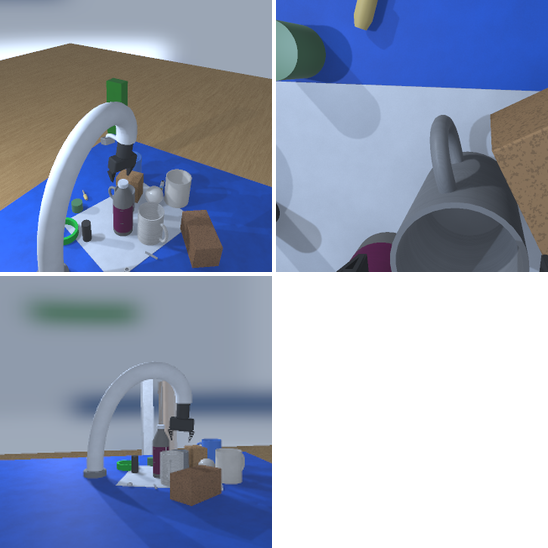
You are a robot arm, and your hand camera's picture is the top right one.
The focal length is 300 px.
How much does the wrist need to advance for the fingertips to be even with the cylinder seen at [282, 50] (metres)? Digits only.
0.104
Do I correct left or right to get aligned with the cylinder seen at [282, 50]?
left
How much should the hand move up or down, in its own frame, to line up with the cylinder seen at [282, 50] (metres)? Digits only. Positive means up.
+0.074
